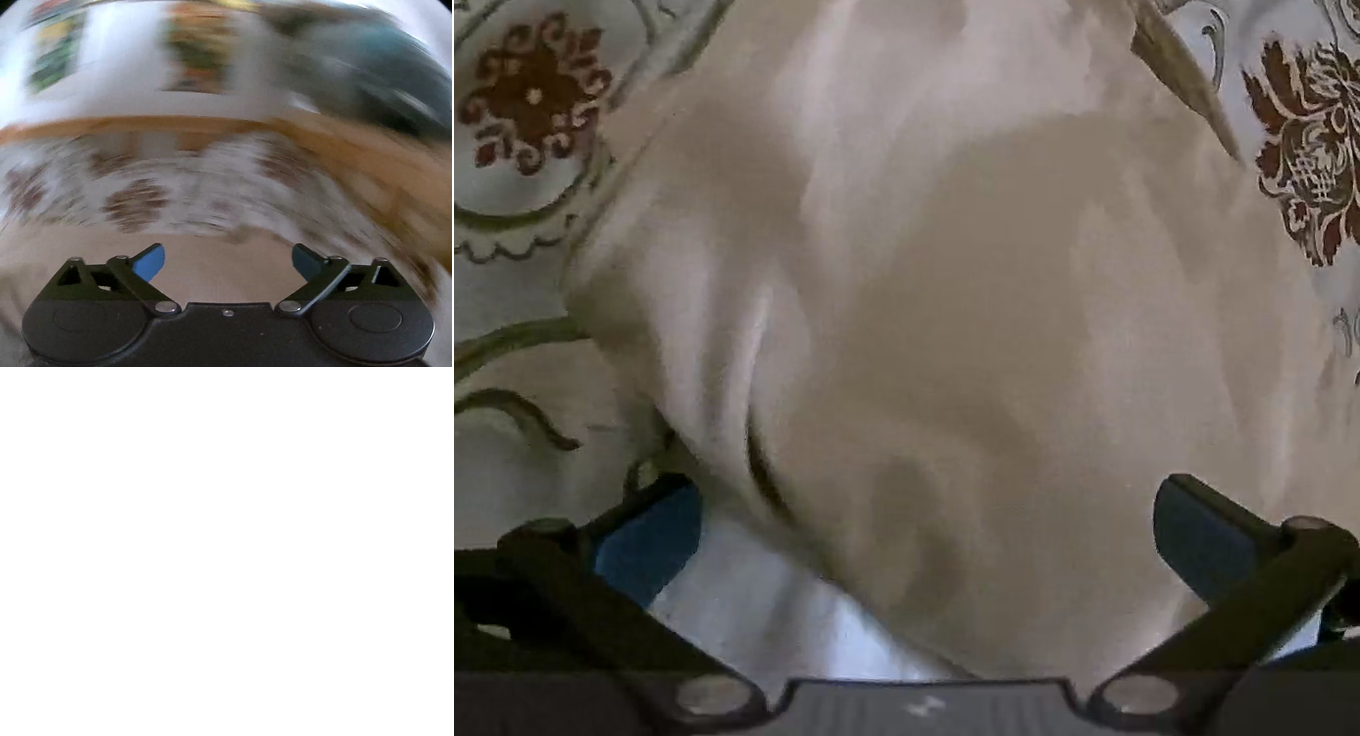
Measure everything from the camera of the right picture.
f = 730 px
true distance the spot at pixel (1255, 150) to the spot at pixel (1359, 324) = 0.165 m
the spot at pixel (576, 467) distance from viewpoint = 0.143 m
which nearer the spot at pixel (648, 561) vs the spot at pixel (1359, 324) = the spot at pixel (648, 561)
